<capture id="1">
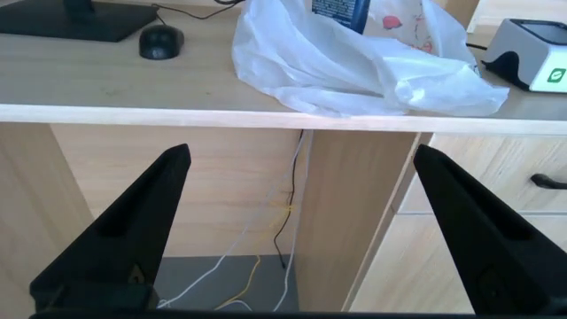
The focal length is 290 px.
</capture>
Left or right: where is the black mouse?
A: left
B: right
A

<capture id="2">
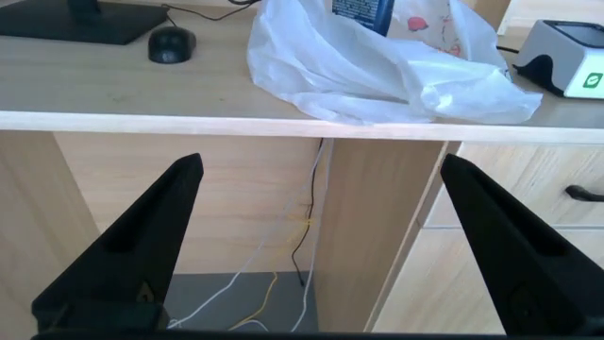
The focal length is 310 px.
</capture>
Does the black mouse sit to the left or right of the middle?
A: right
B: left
B

